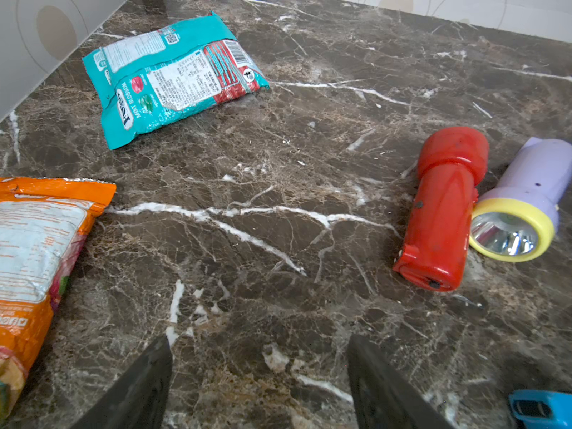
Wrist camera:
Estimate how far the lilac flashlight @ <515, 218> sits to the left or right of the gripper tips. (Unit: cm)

right by 17.3

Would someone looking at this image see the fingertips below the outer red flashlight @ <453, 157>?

yes

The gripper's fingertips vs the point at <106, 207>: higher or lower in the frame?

lower

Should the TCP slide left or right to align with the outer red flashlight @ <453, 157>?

right

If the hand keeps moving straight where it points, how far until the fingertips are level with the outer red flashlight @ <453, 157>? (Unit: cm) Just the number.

11.9

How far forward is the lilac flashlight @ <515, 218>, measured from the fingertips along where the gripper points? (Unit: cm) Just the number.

8.0

